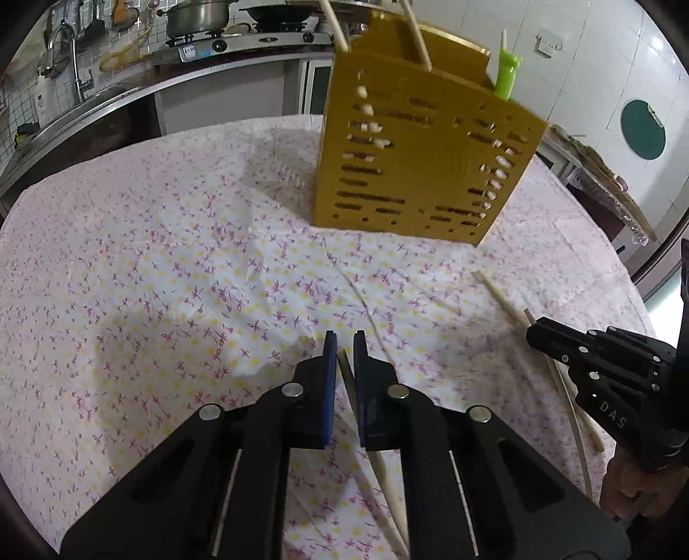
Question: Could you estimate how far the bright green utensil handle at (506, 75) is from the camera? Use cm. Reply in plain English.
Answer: In camera coordinates, the bright green utensil handle at (506, 75) has a depth of 14.5 centimetres.

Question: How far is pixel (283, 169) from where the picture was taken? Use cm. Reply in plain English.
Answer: Pixel (283, 169) has a depth from the camera of 23.4 centimetres.

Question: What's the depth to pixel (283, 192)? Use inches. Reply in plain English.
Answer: Along the camera's viewing axis, pixel (283, 192) is 8.5 inches out.

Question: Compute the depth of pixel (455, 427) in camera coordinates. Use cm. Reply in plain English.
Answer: Seen from the camera, pixel (455, 427) lies at a depth of 6.1 centimetres.

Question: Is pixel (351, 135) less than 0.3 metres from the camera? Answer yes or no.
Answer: yes

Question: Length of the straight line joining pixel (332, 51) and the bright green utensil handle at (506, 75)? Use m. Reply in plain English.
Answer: The Euclidean distance from pixel (332, 51) to the bright green utensil handle at (506, 75) measures 1.106 metres.

